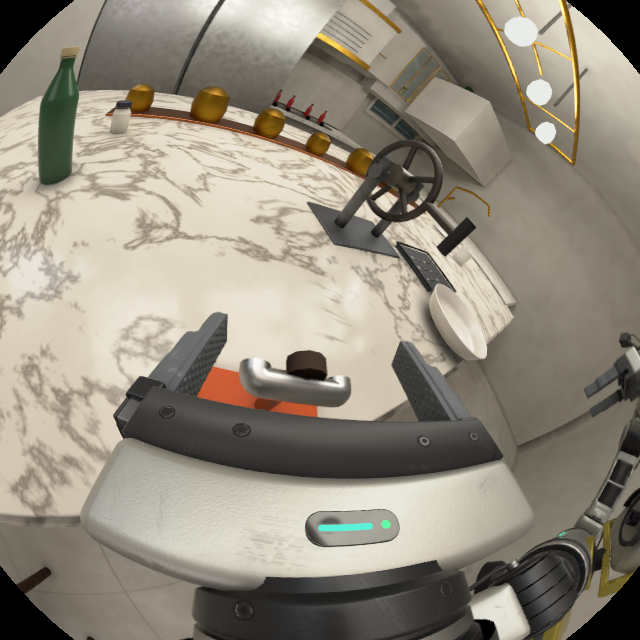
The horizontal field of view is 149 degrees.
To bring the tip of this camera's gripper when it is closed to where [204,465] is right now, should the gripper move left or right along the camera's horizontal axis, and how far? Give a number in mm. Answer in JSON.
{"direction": "left", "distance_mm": 21}

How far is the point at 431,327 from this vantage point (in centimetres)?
52.1

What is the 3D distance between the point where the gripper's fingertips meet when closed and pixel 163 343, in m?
0.159

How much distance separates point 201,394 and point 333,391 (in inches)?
4.55

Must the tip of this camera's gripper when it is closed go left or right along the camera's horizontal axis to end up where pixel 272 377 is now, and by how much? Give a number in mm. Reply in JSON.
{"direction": "left", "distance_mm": 24}

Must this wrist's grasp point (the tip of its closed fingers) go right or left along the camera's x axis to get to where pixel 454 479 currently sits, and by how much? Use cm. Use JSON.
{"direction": "right", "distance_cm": 3.8}

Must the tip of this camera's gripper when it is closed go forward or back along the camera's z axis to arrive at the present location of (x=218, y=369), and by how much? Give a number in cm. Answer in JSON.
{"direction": "forward", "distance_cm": 5.3}

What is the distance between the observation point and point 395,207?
564 millimetres

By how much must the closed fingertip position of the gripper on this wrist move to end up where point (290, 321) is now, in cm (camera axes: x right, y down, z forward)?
(-3.4, -1.2, 15.7)

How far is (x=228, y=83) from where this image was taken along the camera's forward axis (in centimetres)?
113.4

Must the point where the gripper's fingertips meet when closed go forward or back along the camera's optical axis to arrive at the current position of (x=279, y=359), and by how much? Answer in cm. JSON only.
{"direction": "forward", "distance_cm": 11.6}

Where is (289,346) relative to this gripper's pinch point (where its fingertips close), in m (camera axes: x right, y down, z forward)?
(-0.033, 0.018, 0.134)

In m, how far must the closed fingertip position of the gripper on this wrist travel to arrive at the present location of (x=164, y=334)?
0.162

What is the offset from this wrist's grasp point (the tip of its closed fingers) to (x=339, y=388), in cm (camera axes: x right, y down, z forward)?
(1.6, 3.1, 0.3)

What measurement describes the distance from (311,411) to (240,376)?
120mm

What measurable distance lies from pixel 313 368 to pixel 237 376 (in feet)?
0.349

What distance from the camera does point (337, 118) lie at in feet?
7.925

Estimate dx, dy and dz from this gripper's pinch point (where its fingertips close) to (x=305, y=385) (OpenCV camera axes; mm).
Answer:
(-5, 26, -9)

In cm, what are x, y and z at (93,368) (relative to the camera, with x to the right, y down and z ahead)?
(-20.4, 4.4, 14.8)

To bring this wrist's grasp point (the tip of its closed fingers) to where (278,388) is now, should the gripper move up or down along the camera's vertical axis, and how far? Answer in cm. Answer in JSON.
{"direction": "down", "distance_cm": 2.6}
